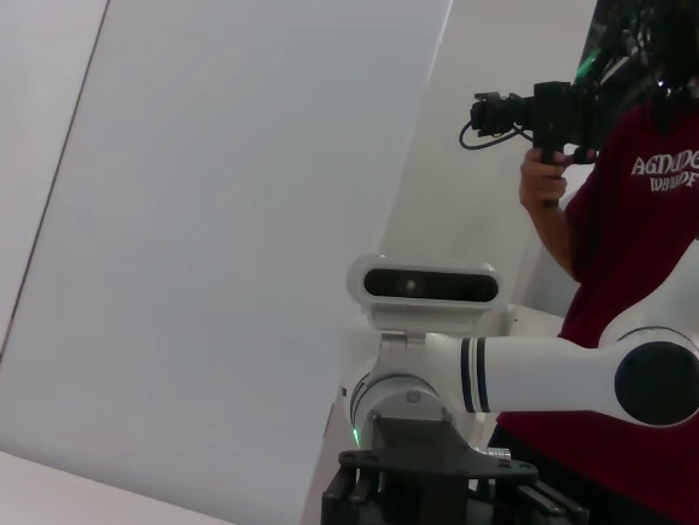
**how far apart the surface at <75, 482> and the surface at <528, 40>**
The distance is about 63.9 inches.

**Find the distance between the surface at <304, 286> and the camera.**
It's roughly 34.8 inches from the lens.

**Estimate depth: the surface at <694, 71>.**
Around 43.5 inches.

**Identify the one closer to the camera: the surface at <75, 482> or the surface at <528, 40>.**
The surface at <75, 482> is nearer.

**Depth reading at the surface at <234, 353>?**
Looks like 34.6 inches.

